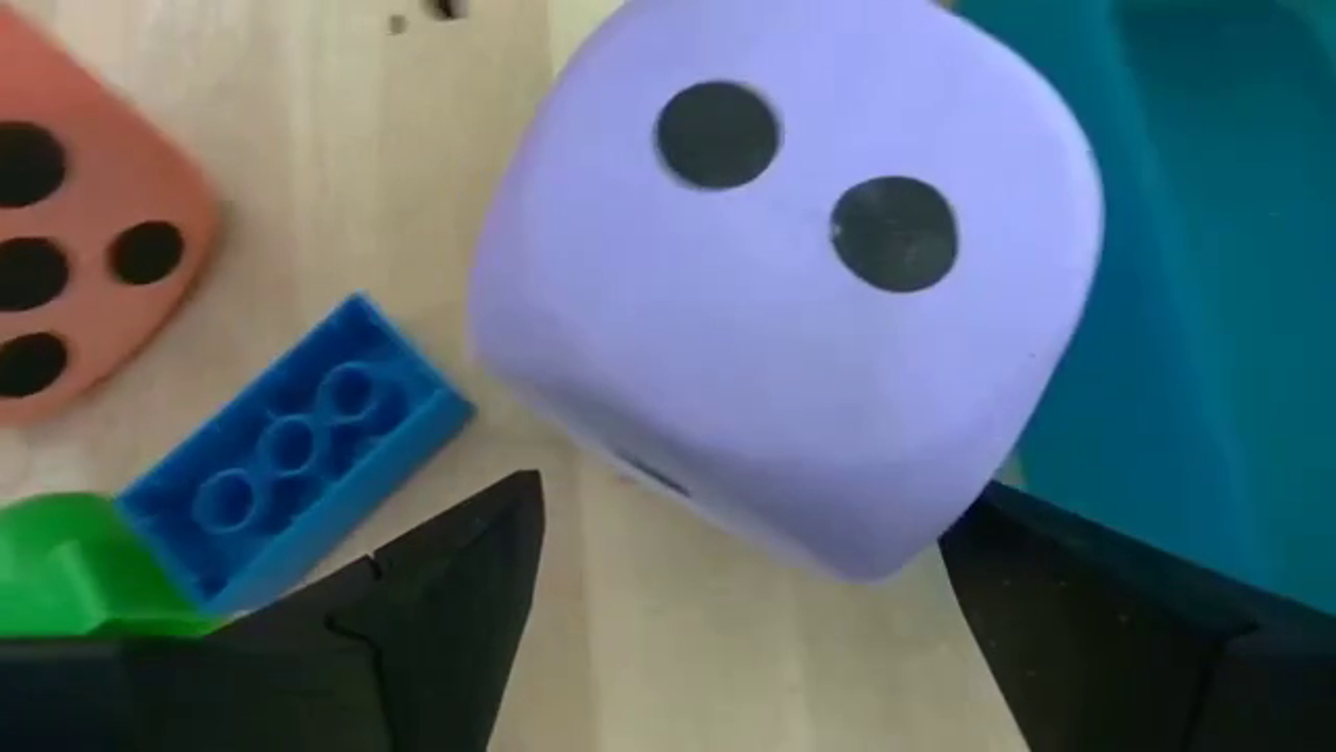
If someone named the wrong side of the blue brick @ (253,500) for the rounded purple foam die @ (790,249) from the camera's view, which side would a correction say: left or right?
right
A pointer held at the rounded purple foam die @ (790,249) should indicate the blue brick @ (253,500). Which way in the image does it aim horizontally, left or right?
left
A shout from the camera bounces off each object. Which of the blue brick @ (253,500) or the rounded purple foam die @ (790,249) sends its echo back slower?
the blue brick
